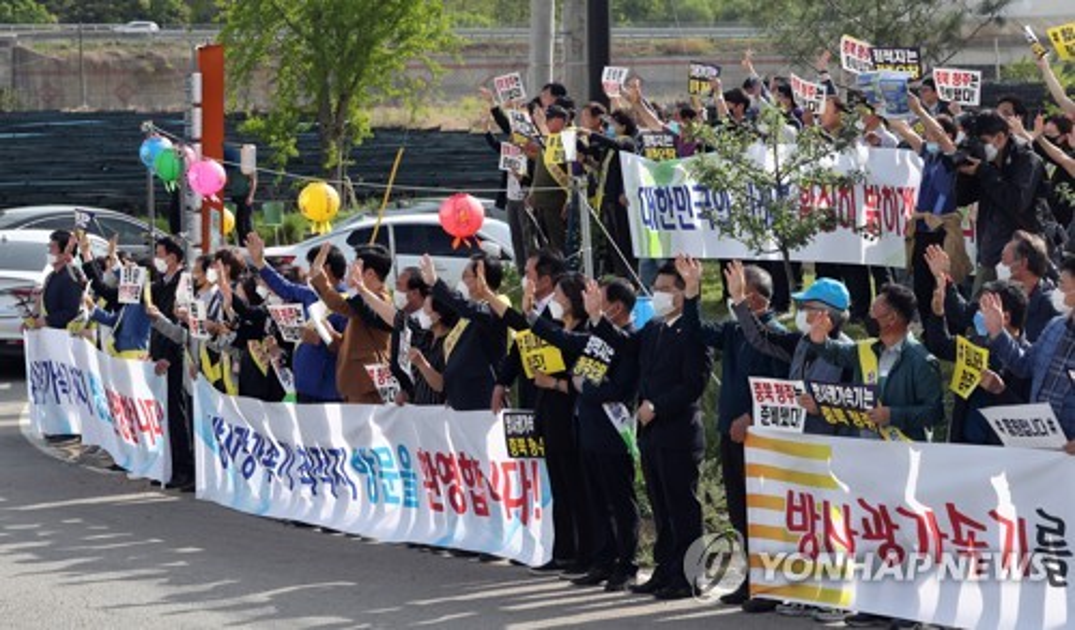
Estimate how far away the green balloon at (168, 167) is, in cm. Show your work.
Edge pixels: (168, 148), (168, 182)
Real span ≈ 32.3 cm
Span in the image = 182 - 148 = 34 px
Focal length ≈ 2270 px
Depth = focal length × real span / span in the image = 2270 × 32.3 / 34 = 2156.5 cm
